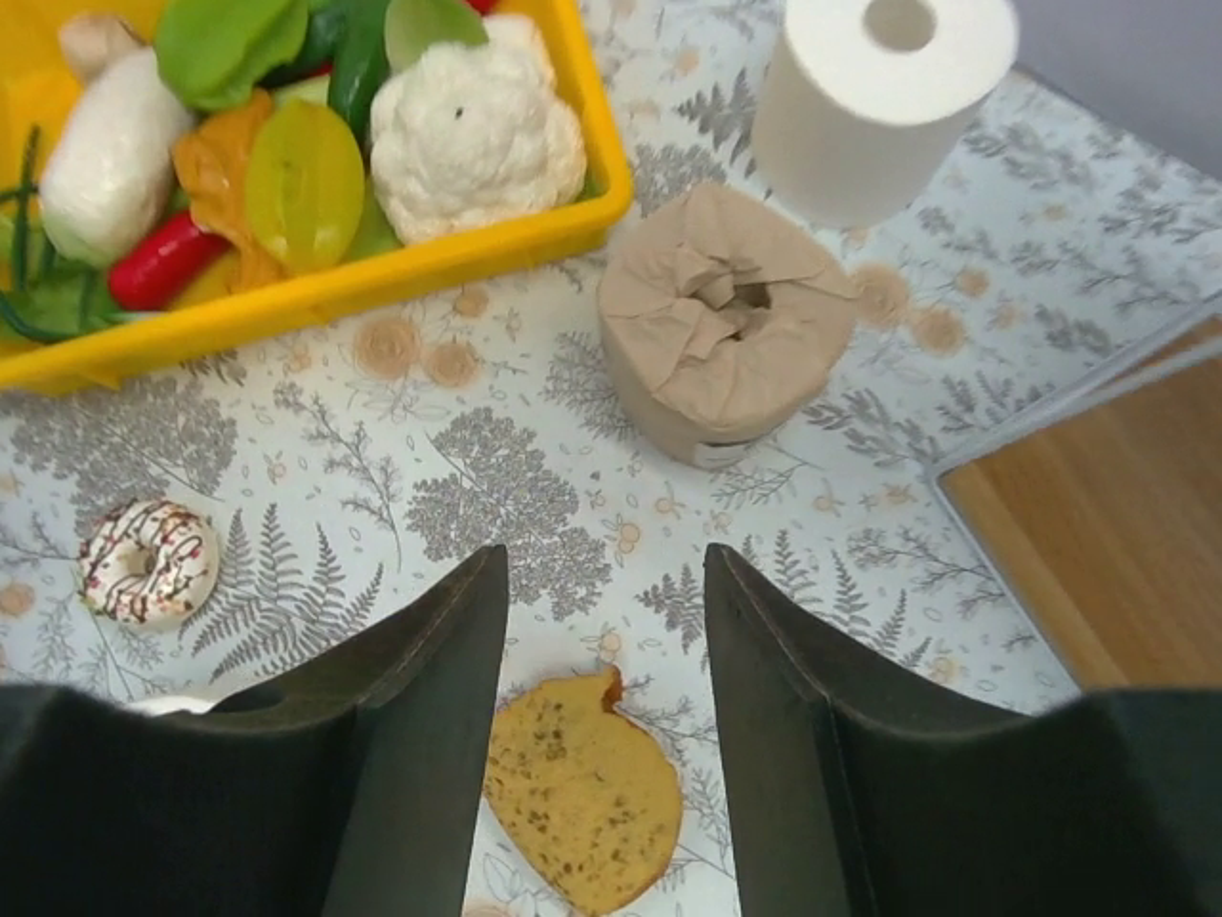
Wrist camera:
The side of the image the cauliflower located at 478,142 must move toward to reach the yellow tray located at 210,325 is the left.
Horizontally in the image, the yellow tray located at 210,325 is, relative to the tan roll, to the left.
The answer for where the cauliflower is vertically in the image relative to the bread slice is up.
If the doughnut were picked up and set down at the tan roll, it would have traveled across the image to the right.
